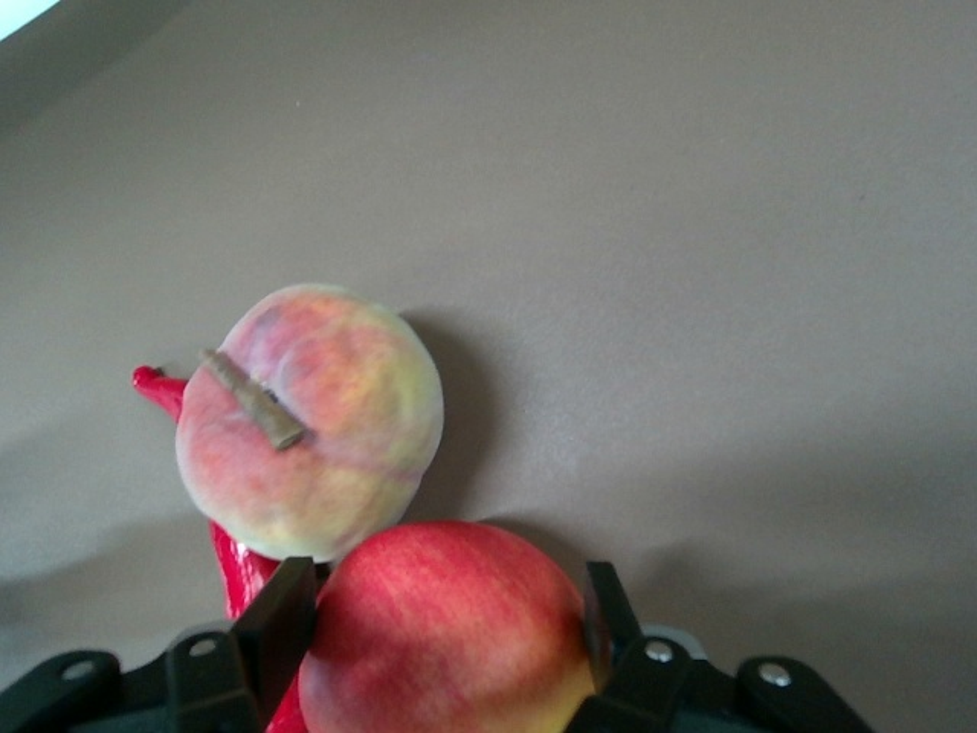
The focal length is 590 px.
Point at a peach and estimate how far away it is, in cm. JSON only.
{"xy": [333, 358], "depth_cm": 15.3}
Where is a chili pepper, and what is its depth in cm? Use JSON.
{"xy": [246, 571], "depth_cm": 18.5}
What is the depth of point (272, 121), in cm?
24.9
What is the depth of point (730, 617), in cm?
17.3
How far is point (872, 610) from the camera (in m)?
0.162
